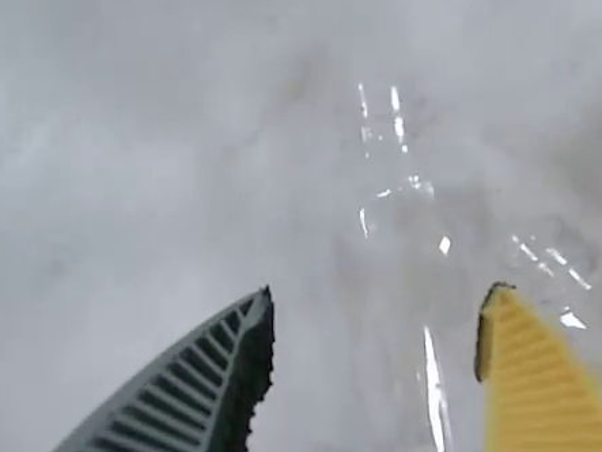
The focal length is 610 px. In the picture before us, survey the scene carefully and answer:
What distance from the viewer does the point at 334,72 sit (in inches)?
5.86

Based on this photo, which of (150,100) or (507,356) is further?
(150,100)

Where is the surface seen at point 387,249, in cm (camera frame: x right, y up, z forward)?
(2.3, -0.6, 16.5)

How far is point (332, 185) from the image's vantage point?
0.519 feet

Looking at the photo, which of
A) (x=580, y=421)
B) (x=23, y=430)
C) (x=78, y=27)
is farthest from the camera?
(x=23, y=430)

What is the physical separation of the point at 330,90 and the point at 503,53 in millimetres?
44

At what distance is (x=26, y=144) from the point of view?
0.487ft

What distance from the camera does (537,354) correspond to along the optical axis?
103mm

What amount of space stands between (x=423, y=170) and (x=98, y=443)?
10.4 cm

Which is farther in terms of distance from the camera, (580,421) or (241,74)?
(241,74)

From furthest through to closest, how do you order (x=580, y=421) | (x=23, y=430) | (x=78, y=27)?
1. (x=23, y=430)
2. (x=78, y=27)
3. (x=580, y=421)

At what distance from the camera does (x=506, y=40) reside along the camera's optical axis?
0.492ft

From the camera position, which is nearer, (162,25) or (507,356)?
(507,356)

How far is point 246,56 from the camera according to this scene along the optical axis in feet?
0.479

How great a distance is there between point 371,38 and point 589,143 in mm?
65

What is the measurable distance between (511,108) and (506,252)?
0.130 ft

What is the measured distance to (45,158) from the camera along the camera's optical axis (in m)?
0.150

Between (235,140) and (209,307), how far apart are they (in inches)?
1.80

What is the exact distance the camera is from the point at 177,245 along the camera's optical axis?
16.0 cm

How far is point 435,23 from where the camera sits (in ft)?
0.483

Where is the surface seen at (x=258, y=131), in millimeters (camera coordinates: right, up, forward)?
(-11, 24, 152)

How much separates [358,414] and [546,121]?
0.318 ft

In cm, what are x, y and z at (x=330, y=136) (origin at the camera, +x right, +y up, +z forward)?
(0.8, 2.3, 15.4)
